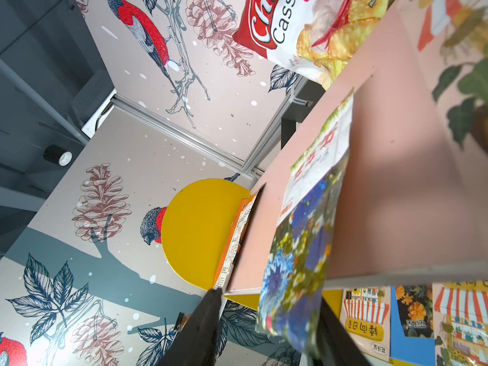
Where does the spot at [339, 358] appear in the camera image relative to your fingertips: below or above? below
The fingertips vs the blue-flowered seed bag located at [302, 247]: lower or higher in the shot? lower
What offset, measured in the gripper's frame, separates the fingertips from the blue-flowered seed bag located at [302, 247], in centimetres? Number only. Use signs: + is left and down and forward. [-1.9, -1.8, 1.1]
